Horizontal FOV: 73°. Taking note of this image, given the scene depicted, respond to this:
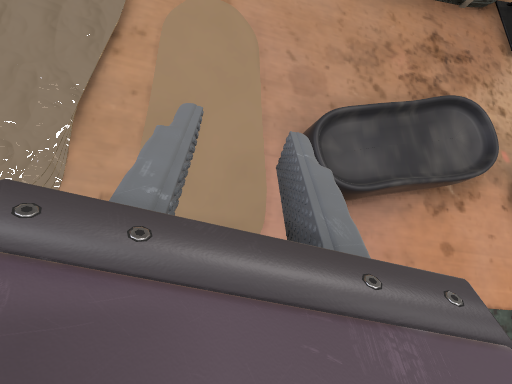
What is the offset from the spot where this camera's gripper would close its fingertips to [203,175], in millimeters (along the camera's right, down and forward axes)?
(-39, 13, 120)

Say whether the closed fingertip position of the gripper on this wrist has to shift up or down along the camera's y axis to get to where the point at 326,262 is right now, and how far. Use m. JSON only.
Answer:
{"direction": "down", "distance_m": 0.044}

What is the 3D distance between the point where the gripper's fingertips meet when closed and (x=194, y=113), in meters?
0.032

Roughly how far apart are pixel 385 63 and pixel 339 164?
175 mm

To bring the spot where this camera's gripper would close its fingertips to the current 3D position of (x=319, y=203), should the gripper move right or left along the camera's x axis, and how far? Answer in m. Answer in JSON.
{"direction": "right", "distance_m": 0.030}

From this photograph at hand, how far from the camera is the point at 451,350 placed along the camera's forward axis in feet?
0.210

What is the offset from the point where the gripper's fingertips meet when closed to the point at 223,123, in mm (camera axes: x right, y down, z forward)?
(-23, -36, 138)

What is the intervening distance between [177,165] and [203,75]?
23.5 centimetres

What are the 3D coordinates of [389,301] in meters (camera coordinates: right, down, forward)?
(0.028, 0.023, 0.072)

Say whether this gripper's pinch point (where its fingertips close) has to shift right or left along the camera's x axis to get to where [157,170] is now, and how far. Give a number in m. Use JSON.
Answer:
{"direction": "left", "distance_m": 0.024}

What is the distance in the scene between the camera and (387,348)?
0.060m

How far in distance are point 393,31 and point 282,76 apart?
0.174m

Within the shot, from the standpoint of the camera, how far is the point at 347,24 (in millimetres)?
403

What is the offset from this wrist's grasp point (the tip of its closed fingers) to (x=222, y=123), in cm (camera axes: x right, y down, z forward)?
(-2.4, -3.6, 13.8)

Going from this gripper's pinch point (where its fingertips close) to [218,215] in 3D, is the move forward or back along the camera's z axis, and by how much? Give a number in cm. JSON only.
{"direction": "forward", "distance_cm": 11.5}

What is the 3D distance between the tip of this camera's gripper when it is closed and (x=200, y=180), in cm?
12.6

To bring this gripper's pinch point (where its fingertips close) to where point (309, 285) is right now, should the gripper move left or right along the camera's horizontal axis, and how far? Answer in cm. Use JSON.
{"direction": "right", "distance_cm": 1.8}

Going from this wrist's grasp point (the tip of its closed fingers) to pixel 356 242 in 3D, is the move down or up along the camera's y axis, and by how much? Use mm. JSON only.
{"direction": "down", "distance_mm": 44}

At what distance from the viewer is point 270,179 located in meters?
0.324

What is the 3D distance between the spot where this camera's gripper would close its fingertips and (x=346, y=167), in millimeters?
159
